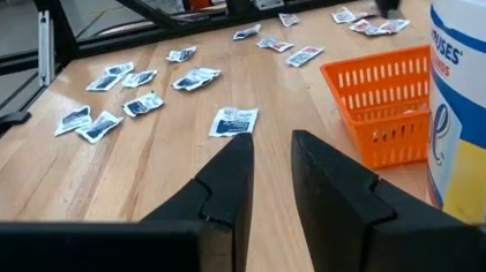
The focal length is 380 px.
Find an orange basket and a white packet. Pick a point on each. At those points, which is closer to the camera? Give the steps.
Orange basket: at (379, 83), depth ≈ 37.5 cm
White packet: at (233, 121), depth ≈ 42.0 cm
Compare the depths: 37.5 < 42.0
Answer: orange basket
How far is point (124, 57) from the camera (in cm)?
70.7
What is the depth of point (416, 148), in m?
0.29
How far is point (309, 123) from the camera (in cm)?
39.1
